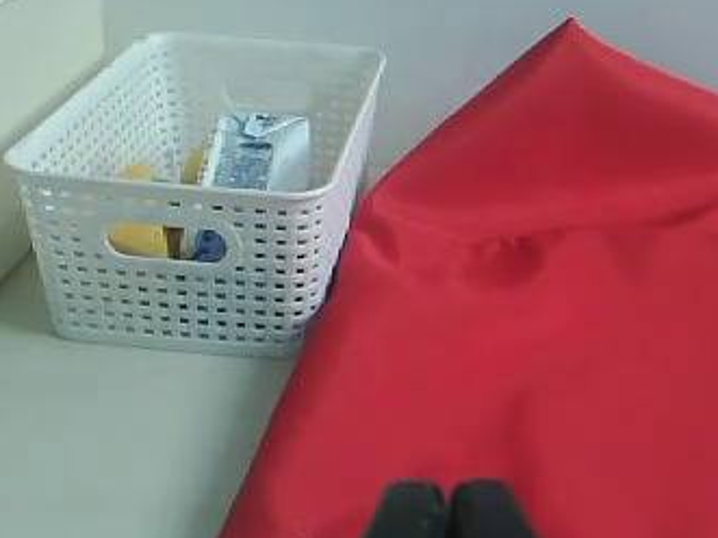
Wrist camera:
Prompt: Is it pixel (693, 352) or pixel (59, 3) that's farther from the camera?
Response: Pixel (59, 3).

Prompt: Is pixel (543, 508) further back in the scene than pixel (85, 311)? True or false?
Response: False.

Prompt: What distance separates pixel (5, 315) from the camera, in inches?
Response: ~20.9 in.

